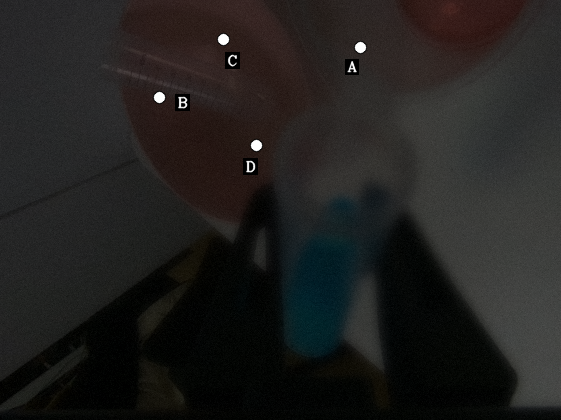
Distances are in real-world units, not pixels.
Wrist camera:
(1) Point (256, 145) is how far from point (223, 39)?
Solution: The distance is about 7.7 cm.
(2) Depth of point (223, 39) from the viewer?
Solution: 25.4 cm or so.
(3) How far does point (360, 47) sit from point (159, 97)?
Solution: I get 14.2 cm.
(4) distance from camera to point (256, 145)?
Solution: Estimated at 29.1 cm.
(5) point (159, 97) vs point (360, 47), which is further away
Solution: That would be point (159, 97).
